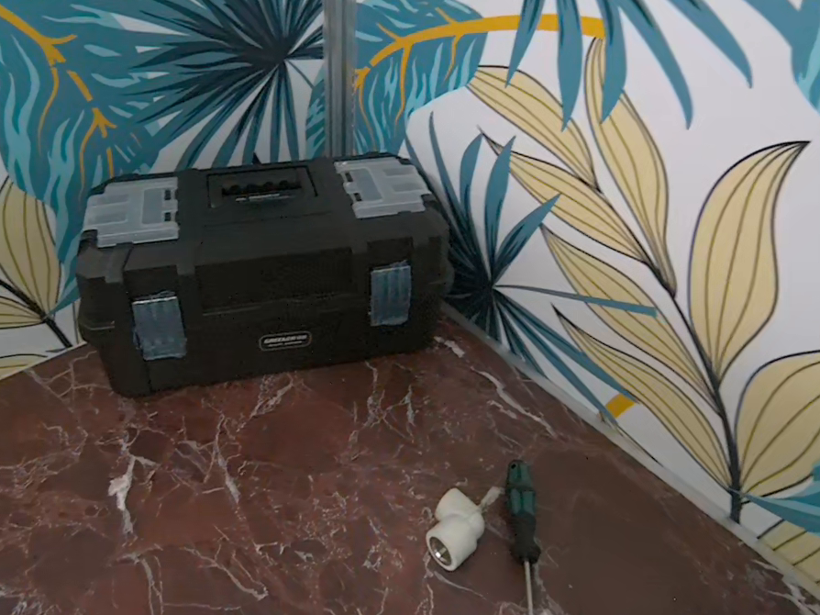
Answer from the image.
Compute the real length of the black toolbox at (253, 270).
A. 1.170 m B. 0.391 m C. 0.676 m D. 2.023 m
B
